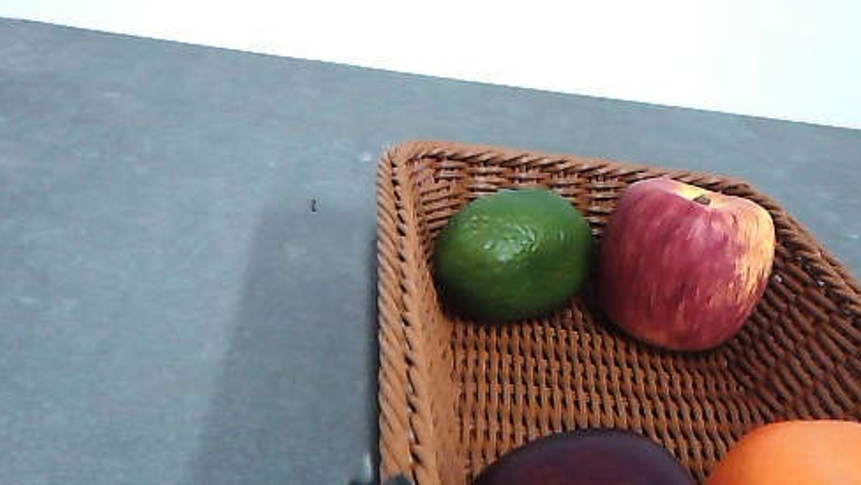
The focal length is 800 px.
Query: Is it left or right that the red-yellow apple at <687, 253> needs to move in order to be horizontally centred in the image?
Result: left
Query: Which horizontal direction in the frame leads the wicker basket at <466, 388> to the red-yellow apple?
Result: right
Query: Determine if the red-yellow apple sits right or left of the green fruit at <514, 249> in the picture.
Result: right
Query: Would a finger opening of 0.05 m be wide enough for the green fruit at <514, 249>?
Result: no
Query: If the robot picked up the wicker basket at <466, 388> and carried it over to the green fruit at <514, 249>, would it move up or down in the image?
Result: up
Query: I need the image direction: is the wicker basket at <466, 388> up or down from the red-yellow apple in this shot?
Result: down
